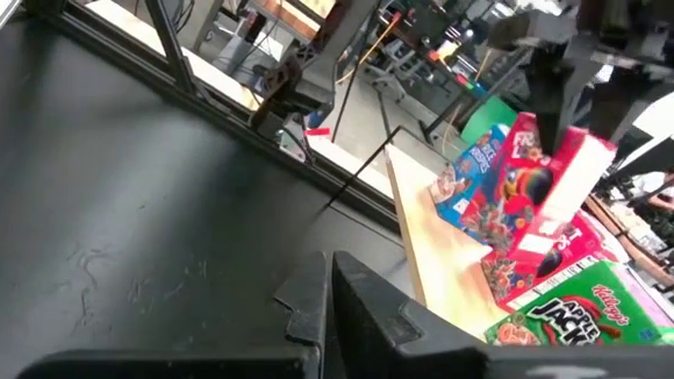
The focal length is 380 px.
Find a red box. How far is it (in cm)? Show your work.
Pixel: (532, 191)
Opposite edges: (500, 251), (571, 127)
Apparent span = √((571 − 500)² + (251 − 127)²) = 143 px
True span ≈ 11.7 cm
Depth = focal length × true span / apparent span = 380 × 11.7 / 143 = 31.1 cm
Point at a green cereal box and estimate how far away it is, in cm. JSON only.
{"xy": [587, 313], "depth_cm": 28.6}
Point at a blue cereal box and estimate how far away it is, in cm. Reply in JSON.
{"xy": [453, 190], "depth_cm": 48.9}
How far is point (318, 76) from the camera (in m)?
0.56
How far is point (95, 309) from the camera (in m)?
0.32
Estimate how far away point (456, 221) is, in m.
0.49
